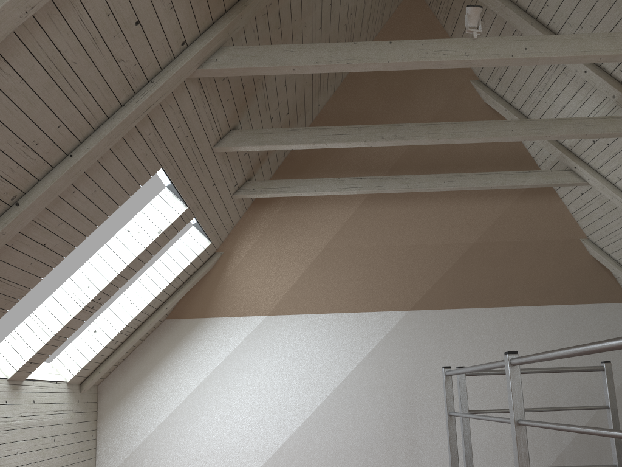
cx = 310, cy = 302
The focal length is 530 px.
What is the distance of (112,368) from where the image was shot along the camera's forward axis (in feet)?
12.0

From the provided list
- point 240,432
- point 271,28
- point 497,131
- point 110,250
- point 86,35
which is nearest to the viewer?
point 86,35

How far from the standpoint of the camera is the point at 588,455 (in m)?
3.62

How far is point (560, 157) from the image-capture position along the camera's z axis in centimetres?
308

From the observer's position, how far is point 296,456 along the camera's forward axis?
3626 mm

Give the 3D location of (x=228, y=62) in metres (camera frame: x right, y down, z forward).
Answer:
(-0.29, -0.85, 1.90)

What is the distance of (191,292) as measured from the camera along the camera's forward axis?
3.70 m

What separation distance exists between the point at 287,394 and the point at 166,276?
45.1 inches

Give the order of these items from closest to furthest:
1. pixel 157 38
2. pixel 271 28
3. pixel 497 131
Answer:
pixel 157 38
pixel 271 28
pixel 497 131

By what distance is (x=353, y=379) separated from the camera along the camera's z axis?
3.71 metres

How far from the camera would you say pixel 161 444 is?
3644 mm

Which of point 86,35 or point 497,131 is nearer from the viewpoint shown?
point 86,35

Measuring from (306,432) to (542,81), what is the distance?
2.54m

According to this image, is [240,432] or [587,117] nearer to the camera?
[587,117]

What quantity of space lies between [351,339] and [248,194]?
1285mm

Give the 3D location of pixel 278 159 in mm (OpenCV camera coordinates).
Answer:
(-197, -867, 3232)

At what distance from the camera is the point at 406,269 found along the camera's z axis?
3.65 meters

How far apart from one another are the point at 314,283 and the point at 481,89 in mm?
1583

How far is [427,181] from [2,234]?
2209mm

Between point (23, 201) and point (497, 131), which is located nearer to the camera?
point (23, 201)

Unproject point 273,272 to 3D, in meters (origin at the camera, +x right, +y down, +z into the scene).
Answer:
(-0.25, -0.21, 3.65)

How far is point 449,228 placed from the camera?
3.53m

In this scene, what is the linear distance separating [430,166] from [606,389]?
1674 millimetres
